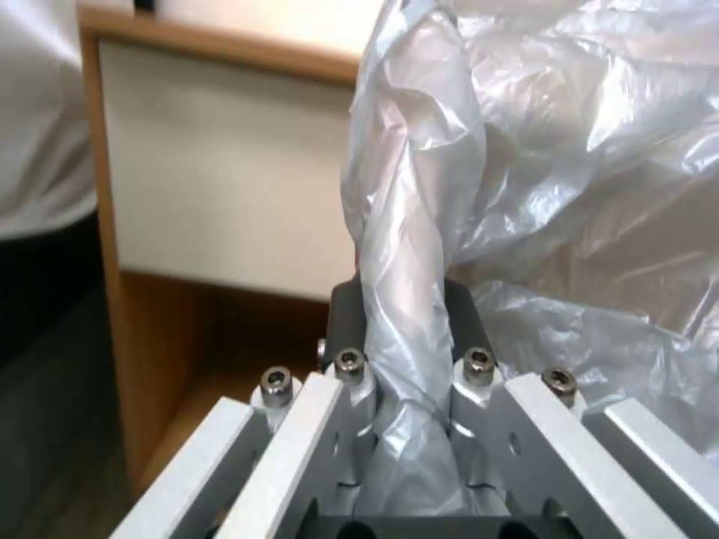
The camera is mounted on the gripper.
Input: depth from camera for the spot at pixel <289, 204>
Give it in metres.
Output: approximately 0.333 metres
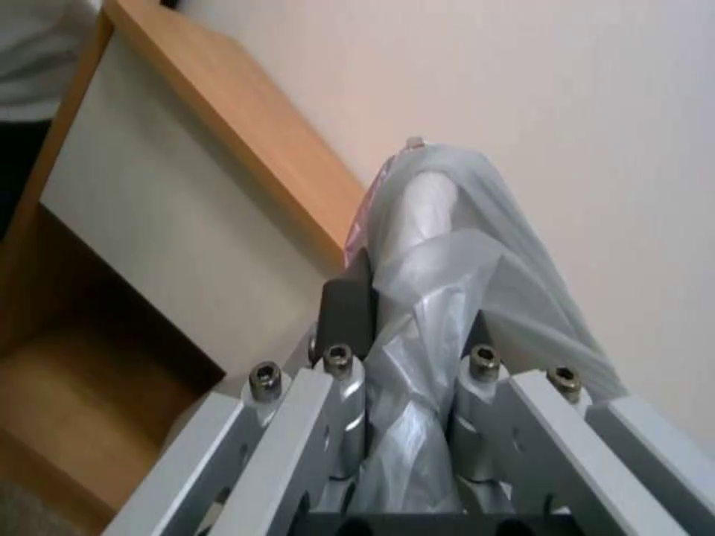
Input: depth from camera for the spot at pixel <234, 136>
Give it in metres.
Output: approximately 0.296 metres
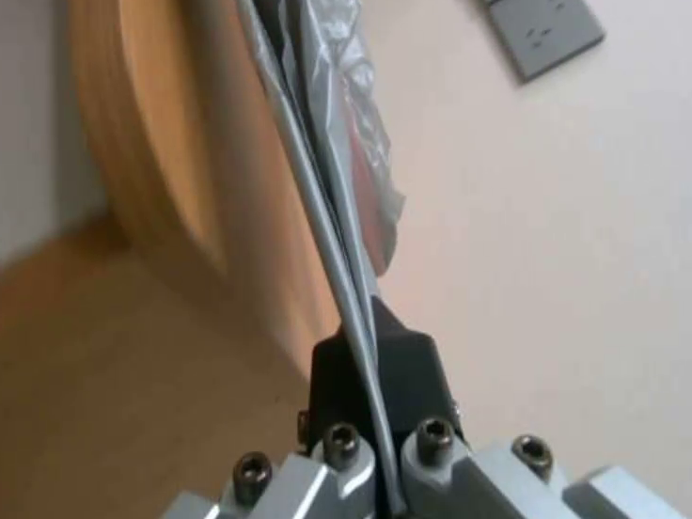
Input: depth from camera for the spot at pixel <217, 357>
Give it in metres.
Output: approximately 0.145 metres
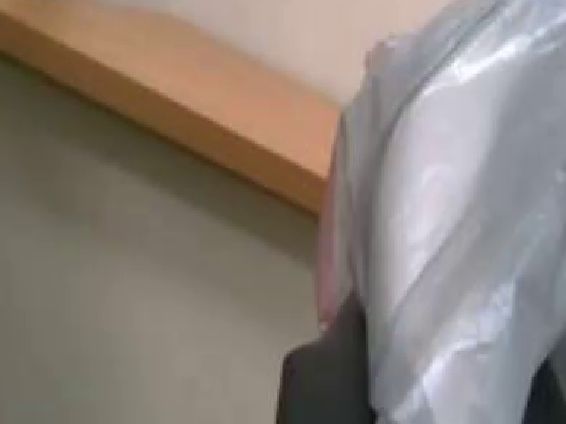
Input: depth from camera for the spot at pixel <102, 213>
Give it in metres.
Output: approximately 0.332 metres
